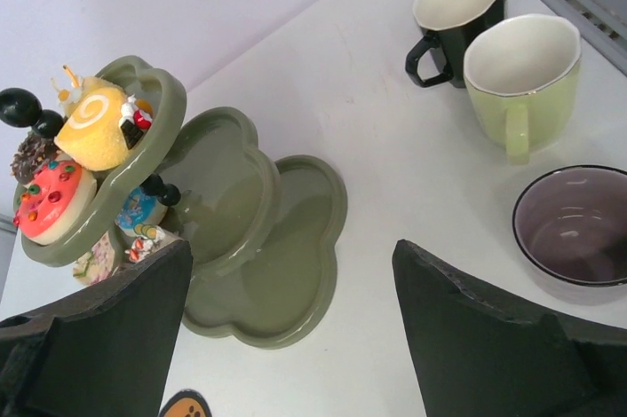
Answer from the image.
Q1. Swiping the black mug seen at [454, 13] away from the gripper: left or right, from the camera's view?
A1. Right

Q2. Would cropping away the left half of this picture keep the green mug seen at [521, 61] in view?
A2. Yes

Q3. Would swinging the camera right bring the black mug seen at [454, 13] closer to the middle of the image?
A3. Yes

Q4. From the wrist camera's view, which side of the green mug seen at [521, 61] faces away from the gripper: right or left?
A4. Right

